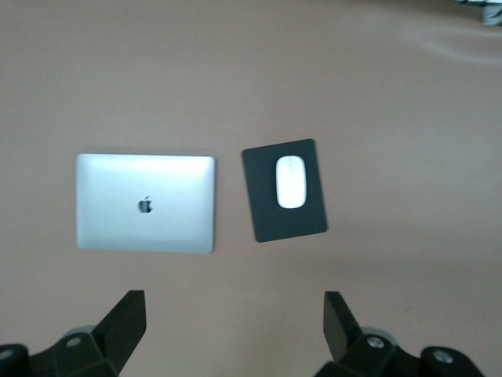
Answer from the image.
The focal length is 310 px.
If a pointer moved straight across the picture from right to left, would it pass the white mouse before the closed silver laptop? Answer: Yes.
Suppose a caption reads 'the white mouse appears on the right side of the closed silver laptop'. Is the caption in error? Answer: No.
